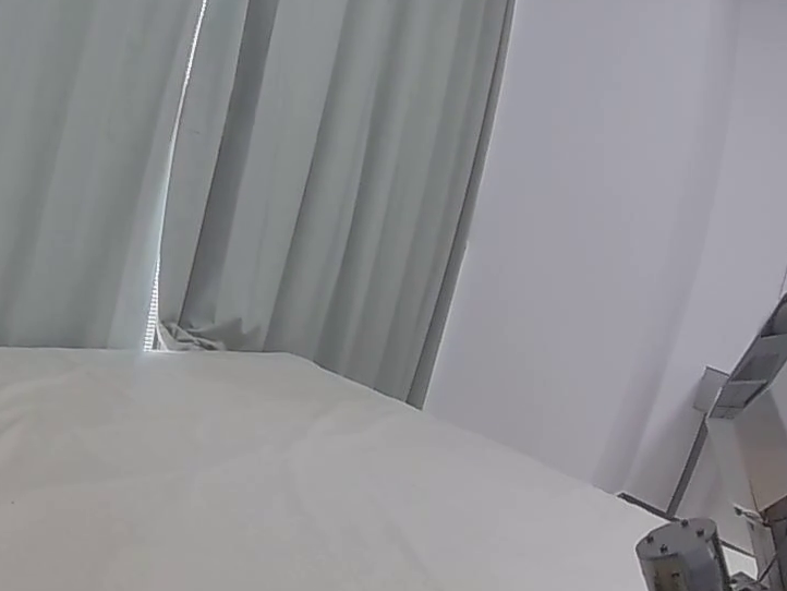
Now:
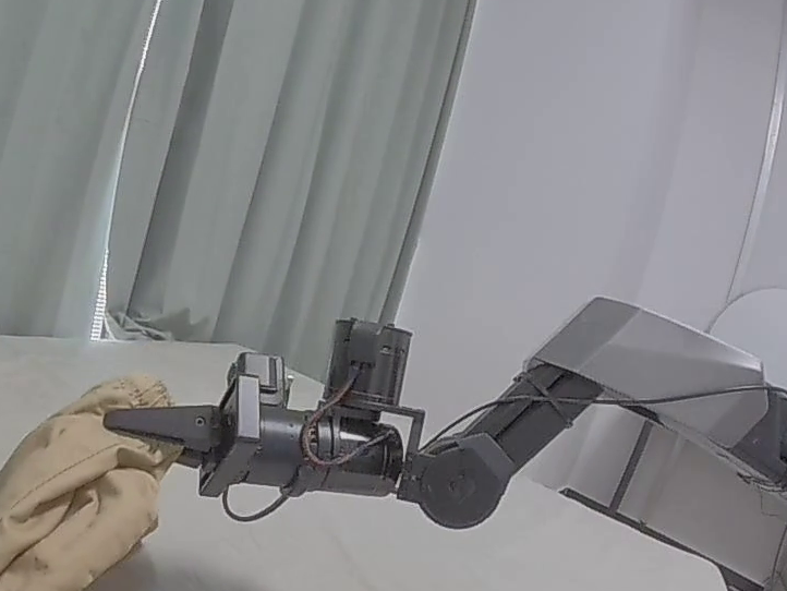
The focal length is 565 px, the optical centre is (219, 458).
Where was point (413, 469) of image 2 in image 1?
moved
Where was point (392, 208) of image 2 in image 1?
[441, 211]
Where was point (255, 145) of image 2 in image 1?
[303, 152]
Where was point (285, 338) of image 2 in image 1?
[336, 345]
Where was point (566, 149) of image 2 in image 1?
[613, 146]
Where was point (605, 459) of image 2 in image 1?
[661, 461]
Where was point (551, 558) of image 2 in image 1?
[619, 565]
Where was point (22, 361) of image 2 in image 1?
[79, 373]
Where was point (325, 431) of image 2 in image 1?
moved
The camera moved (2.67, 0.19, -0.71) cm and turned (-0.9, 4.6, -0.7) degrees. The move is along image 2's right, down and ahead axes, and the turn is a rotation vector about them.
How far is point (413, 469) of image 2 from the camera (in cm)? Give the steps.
Match in image 1: it moved, so can't triangulate
Depth by eye ≈ 38.7 cm
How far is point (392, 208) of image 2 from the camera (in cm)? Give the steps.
Match in image 1: (441, 211)
Lens distortion: too large to triangulate
Depth by eye ≈ 197.7 cm
